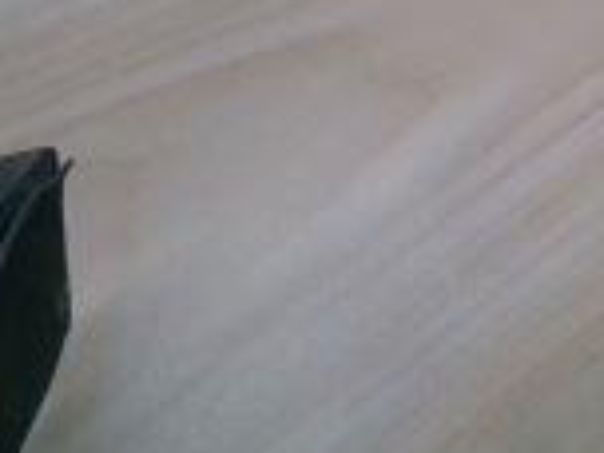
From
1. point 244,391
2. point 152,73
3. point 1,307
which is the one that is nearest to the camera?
point 1,307

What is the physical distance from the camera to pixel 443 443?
12.5 centimetres

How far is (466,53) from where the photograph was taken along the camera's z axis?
156 millimetres

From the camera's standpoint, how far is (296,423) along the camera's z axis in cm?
12.3

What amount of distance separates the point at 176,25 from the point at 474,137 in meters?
0.055

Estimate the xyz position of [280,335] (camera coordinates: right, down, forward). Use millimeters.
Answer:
(-3, 16, 128)

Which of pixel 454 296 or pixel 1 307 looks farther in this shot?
pixel 454 296

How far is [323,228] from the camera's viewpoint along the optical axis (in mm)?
136

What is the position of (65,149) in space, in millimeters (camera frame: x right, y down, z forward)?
(-38, -12, 136)

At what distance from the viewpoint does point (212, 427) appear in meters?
0.121

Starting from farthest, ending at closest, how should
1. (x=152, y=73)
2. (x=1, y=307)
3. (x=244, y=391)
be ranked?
(x=152, y=73) → (x=244, y=391) → (x=1, y=307)

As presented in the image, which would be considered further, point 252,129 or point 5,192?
point 252,129

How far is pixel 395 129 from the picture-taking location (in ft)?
0.480

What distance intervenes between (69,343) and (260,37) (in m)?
0.063

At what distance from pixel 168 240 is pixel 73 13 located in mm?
47

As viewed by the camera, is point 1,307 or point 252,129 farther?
point 252,129

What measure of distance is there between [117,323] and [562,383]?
2.60 inches

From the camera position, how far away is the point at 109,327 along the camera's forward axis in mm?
125

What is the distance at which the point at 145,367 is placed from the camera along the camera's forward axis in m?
0.123

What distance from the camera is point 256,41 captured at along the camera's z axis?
15.0 centimetres

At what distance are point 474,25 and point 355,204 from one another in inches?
1.79

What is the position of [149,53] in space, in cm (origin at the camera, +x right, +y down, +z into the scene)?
(-2.6, -3.0, 14.6)

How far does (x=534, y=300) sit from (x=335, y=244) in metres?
0.032
